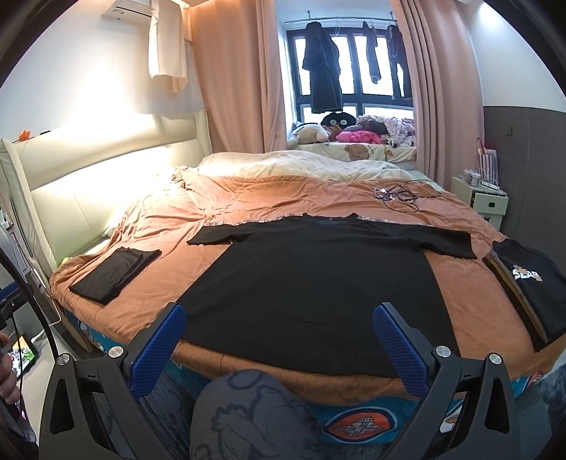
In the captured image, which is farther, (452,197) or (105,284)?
(452,197)

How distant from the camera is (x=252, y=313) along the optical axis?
1.384ft

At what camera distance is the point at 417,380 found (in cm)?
6.2

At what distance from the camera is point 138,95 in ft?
3.90

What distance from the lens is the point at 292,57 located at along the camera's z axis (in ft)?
7.26

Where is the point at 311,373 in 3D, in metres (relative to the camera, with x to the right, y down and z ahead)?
(0.043, 0.209, 0.291)

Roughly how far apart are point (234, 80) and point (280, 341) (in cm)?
203.4

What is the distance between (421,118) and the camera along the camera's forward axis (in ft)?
4.62

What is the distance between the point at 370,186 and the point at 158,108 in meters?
1.61

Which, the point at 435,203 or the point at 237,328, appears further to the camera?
the point at 435,203

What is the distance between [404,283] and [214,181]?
1175 millimetres

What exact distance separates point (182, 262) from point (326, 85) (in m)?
2.07

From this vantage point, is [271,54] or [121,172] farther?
[271,54]

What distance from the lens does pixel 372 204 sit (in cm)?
97.4

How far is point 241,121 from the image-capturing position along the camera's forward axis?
1849 mm

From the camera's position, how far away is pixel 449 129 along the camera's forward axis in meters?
1.36

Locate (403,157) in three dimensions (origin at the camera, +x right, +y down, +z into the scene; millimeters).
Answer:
(998, -606, 1663)

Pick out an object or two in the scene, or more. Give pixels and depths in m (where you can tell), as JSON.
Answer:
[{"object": "white nightstand", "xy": [480, 201]}, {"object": "black T-shirt", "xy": [317, 277], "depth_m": 0.518}, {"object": "orange bedspread", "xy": [165, 227], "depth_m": 0.887}]
